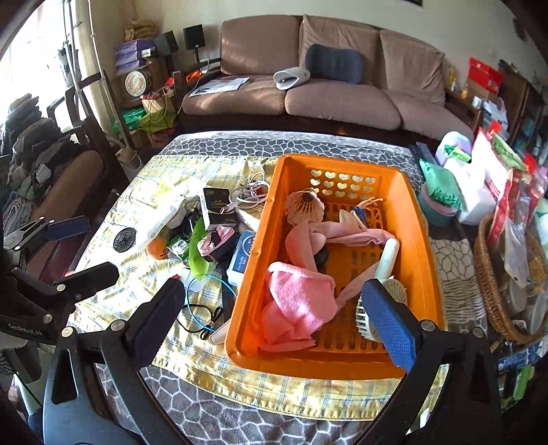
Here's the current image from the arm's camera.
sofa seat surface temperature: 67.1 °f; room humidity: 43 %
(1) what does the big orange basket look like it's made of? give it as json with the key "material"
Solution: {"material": "plastic"}
(2) Depth to the spot @ [303, 203], please. Use inches. No need to be exact.
Solution: 14
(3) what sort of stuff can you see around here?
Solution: there's an orange basket with a pink cloth in it, a pile of small items and cables, a brown sofa with cushions, and a wicker basket on the right.
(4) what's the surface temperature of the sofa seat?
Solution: the sofa seat's surface temperature is 67.1 °f.
(5) I want to know how far the spot @ [387, 257] is from the camera. Use inches. No need to be exact.
Solution: 11
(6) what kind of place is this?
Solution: it looks like a cluttered living room with a brown sofa against the wall.
(7) The pink cloth @ [298, 301] and point [164, 122]: which of them is farther from the lens?
Solution: point [164, 122]
